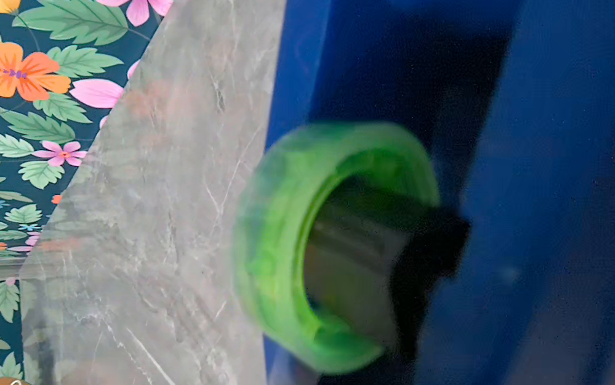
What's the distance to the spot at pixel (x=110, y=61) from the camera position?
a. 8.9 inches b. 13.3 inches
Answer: b
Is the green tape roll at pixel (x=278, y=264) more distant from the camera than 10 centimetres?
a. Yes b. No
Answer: b
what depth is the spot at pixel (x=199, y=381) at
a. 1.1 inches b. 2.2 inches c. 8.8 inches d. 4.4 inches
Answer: c
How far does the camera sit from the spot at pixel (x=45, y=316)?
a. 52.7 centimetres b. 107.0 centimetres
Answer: a
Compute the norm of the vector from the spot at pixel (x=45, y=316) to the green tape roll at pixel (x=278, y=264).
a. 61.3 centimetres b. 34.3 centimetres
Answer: a
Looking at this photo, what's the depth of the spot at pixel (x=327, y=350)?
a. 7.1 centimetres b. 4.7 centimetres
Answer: a
